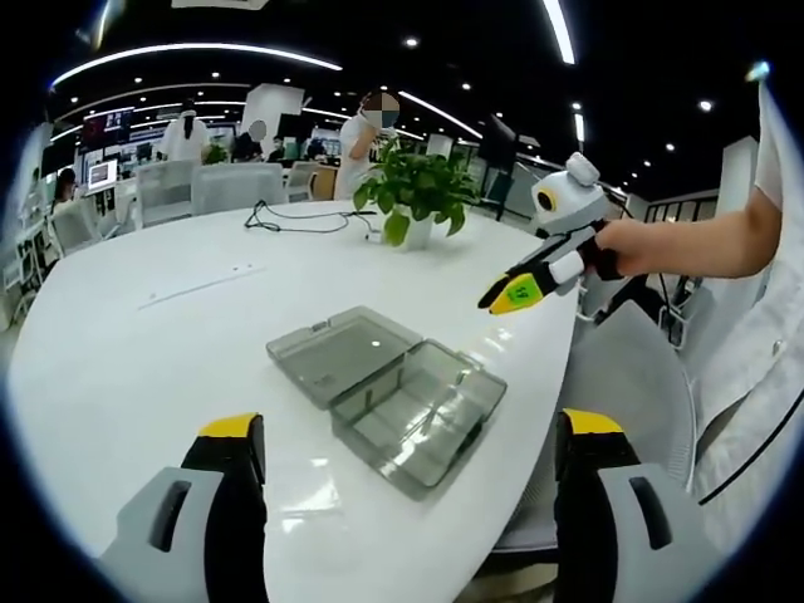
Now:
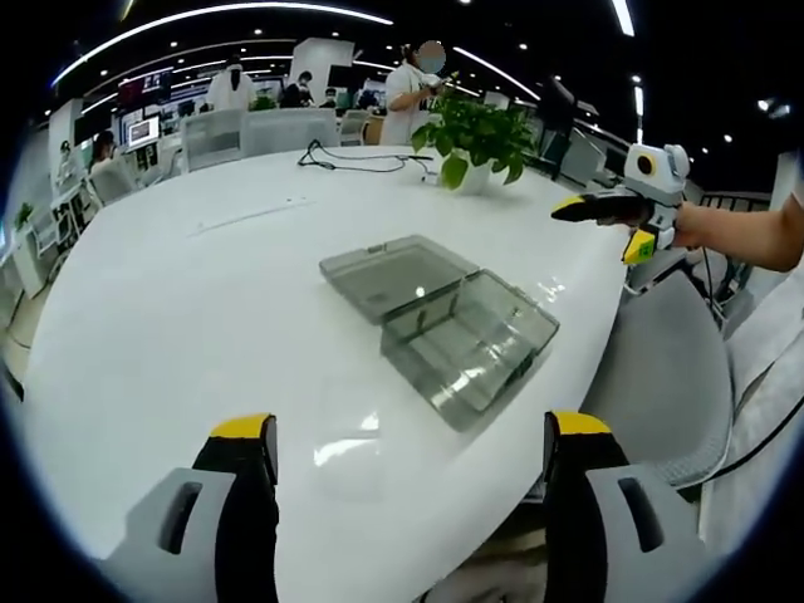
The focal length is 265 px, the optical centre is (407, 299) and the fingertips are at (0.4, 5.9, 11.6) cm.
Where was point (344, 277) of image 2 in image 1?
[291, 358]
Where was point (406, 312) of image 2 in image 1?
[352, 394]
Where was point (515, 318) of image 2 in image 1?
[462, 383]
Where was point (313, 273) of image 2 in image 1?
[261, 355]
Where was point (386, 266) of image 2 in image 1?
[331, 343]
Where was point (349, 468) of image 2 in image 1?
[319, 542]
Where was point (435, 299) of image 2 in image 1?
[380, 377]
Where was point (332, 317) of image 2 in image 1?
[281, 401]
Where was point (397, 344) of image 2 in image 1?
[347, 426]
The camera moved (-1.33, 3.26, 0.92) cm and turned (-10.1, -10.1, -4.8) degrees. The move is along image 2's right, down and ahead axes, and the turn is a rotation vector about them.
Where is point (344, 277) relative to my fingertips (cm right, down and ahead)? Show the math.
Same point in image 1: (291, 358)
Lens distortion: too large to triangulate
Depth by eye ≈ 28.4 cm
Right of the camera ≈ -6.9 cm
Down from the camera ≈ -2.5 cm
Offset = (right, down, depth) − fingertips = (-6.9, -2.5, 28.4) − (0.4, 5.9, 11.6) = (-7.3, -8.4, 16.8) cm
If I closed now, would that point be between the fingertips? no
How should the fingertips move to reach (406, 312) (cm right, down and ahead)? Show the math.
Same point in image 1: (352, 394)
Lens distortion: too large to triangulate
Depth by eye ≈ 24.5 cm
Right of the camera = (x − centre x) × depth ÷ focal length = (406 − 407) × 24.5 ÷ 265 = -0.1 cm
Down from the camera = (y − centre y) × depth ÷ focal length = (312 − 299) × 24.5 ÷ 265 = 1.2 cm
Offset = (right, down, depth) − fingertips = (-0.1, 1.2, 24.5) − (0.4, 5.9, 11.6) = (-0.5, -4.7, 12.9) cm
If I closed now, would that point be between the fingertips? no
